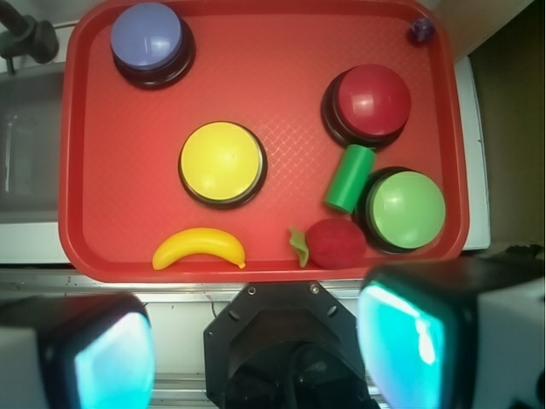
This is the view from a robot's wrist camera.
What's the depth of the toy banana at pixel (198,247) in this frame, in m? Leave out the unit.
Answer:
0.259
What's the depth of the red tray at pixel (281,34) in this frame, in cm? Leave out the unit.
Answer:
29.2
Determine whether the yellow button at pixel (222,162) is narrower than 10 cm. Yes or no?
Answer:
yes
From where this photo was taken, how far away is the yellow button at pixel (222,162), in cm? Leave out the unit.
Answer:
24.8
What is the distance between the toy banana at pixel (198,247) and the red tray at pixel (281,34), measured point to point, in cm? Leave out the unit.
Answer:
23.8
